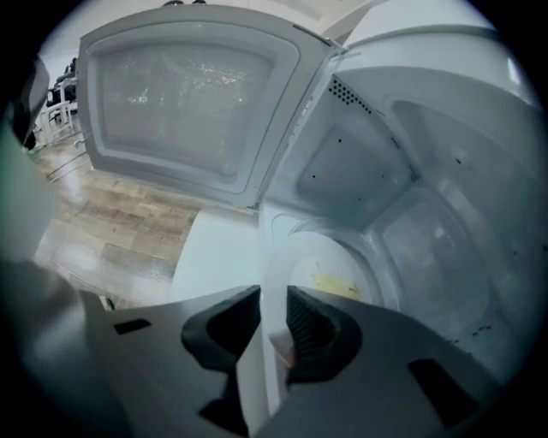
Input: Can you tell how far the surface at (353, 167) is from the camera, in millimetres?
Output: 166 mm
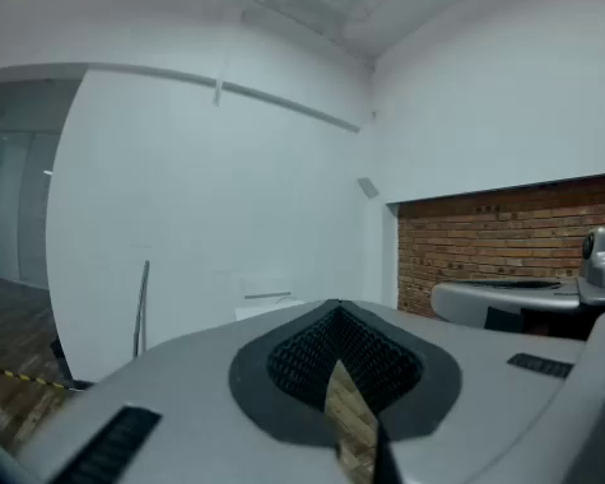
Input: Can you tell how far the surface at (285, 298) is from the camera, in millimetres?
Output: 1319 mm
